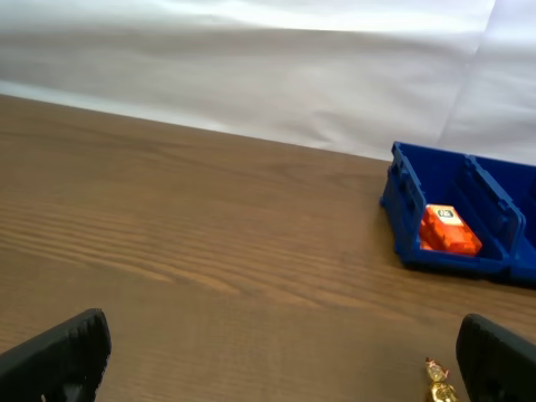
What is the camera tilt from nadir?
58°.

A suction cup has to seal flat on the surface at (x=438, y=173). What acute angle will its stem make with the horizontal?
3°.

